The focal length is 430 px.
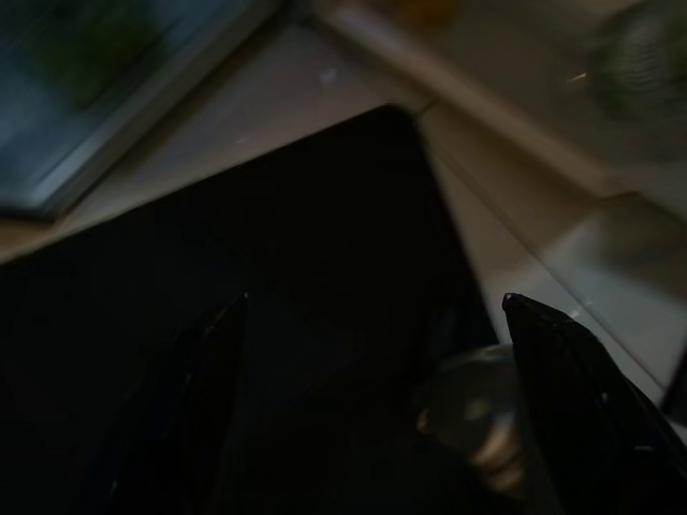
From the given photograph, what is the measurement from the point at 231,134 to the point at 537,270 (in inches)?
19.92

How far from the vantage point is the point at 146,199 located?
64.4cm

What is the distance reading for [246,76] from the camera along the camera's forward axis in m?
0.649

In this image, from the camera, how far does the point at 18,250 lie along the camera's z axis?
613mm

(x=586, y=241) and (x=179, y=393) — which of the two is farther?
(x=586, y=241)

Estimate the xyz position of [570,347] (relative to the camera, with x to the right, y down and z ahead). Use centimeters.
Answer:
(4.3, 1.7, 8.0)

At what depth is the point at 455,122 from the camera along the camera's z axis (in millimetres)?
649

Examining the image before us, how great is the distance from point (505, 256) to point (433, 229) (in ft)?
0.383

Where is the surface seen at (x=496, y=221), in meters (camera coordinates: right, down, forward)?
(0.231, -0.055, 0.650)

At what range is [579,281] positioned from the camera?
0.647 m

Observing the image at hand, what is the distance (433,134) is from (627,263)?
352 mm

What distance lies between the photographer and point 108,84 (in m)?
0.541

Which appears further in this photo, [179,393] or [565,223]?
[565,223]

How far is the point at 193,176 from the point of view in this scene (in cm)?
64.9

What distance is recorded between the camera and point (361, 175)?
0.649 m

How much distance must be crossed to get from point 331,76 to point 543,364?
636 mm

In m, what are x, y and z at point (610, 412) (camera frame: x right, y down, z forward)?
(0.042, 0.025, 0.068)

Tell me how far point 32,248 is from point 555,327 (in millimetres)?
721

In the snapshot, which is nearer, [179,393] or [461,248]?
[179,393]

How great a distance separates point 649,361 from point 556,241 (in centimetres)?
22.8

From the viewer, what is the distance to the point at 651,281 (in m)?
0.644
